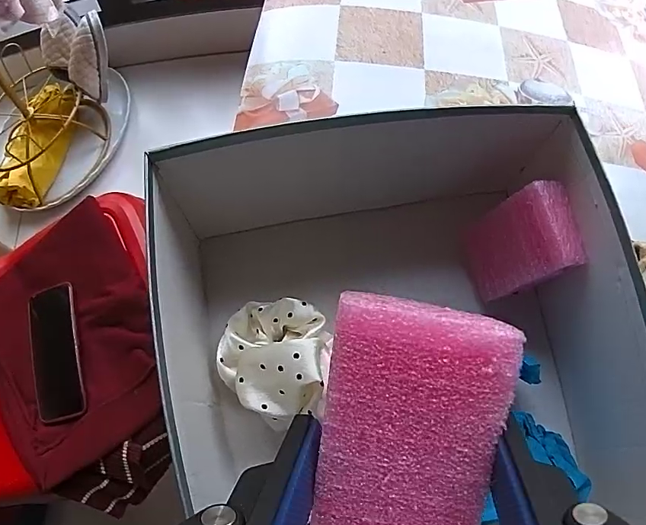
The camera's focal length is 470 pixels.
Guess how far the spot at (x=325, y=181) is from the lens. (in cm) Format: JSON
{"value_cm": 24.2}
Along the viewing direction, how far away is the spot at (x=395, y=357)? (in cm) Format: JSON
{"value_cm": 10.2}
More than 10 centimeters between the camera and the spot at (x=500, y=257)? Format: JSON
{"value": true}
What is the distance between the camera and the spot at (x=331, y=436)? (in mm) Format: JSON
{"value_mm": 104}
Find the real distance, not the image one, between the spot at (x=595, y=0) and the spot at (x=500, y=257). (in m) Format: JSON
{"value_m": 0.337}
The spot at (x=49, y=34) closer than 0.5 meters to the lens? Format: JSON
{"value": false}
